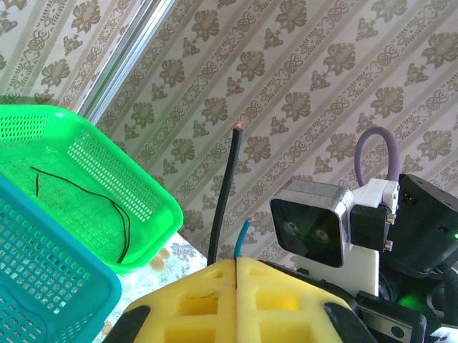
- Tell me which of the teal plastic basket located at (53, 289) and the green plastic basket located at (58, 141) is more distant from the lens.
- the green plastic basket
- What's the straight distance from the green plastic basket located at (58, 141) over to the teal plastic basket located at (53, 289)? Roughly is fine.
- 367 millimeters
